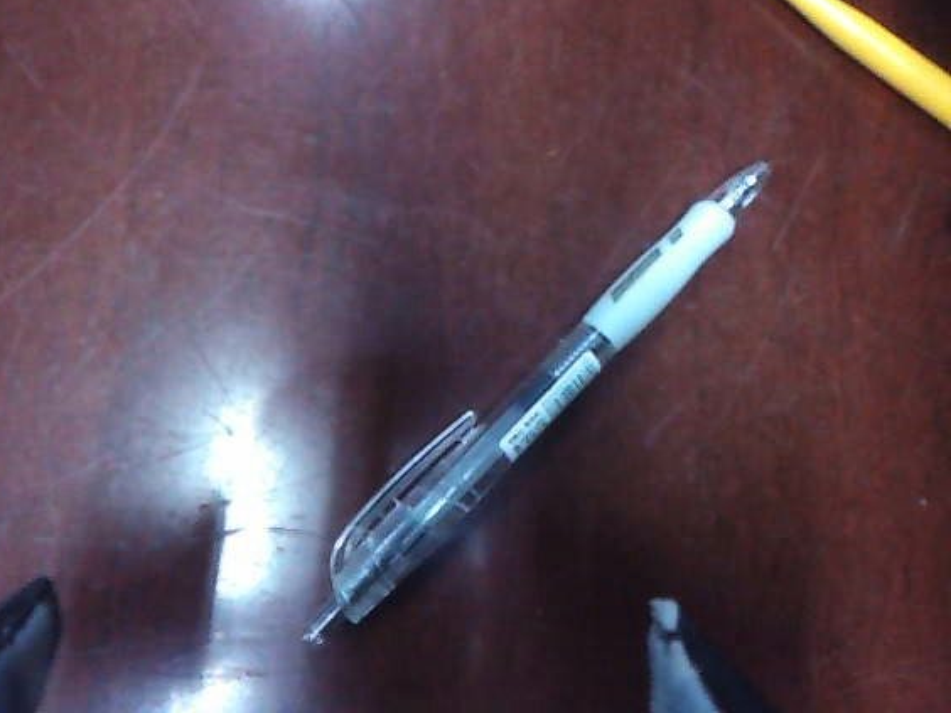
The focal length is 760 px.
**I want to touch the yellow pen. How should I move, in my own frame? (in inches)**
4.4 inches to the right; 1.9 inches up; 5.2 inches forward

